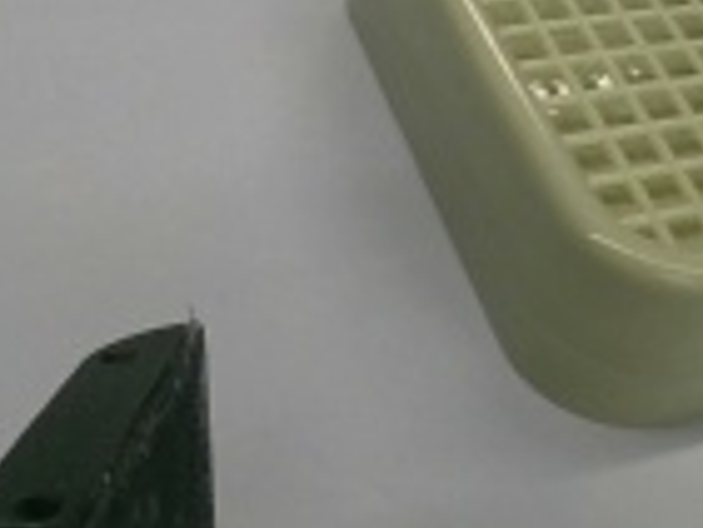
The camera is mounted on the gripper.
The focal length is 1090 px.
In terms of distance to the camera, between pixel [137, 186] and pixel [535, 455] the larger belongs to pixel [137, 186].
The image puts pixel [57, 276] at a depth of 0.177 metres.
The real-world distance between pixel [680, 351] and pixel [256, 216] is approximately 0.075 metres.
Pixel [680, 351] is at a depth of 0.155 metres.
